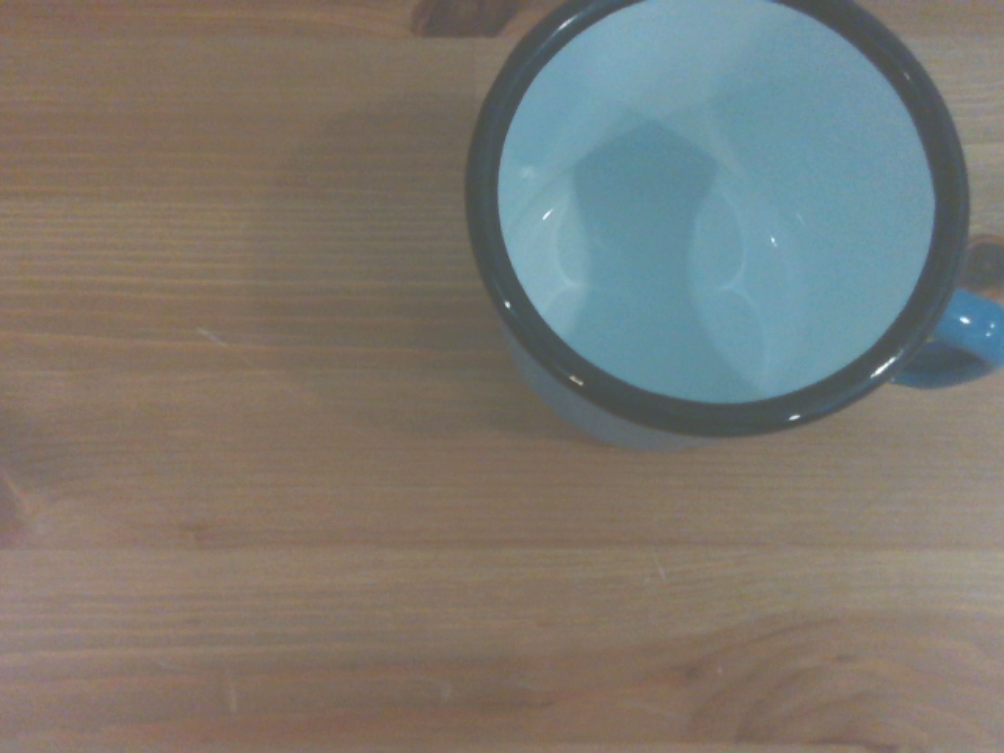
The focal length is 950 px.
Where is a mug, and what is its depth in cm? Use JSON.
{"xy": [722, 206], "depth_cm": 24.0}
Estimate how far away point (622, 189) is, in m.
0.24
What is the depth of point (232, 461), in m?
0.24
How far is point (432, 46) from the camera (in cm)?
26.1
